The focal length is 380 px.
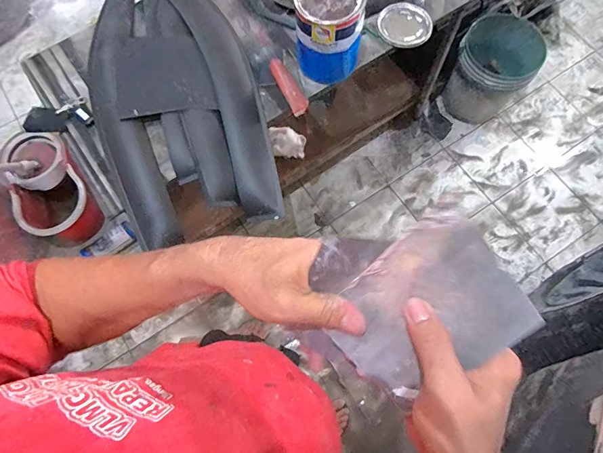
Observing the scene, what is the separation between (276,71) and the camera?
3.451ft

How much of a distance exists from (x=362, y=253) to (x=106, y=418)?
0.200 metres

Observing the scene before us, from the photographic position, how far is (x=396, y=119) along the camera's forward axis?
5.737 feet

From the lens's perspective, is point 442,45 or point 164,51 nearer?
point 164,51

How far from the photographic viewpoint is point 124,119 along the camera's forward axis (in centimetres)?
102.1

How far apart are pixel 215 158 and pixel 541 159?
5.343 feet

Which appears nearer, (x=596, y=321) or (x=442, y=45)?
(x=596, y=321)

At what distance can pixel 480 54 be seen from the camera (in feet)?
5.592

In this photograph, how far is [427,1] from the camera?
119.9 cm

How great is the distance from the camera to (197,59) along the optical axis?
3.507ft

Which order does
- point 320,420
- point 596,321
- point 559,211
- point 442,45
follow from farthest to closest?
point 559,211 → point 442,45 → point 596,321 → point 320,420

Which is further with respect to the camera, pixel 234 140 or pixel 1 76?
pixel 1 76

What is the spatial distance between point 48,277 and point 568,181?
2122 millimetres

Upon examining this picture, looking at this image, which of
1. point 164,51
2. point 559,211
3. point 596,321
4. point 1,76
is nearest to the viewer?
point 596,321

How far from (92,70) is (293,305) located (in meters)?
1.151

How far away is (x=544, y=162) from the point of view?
184.0cm

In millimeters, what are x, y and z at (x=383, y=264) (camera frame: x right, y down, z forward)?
(60, 28, 278)

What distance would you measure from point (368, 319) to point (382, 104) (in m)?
1.555

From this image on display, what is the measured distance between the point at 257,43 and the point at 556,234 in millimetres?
1508

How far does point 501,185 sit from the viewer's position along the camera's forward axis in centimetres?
175.4

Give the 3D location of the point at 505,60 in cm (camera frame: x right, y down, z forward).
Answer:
(91.3, -74.6, 171.3)

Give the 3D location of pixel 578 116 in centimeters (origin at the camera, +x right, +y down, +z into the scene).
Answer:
(143.5, -56.6, 197.6)

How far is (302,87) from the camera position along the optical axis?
107.8 centimetres
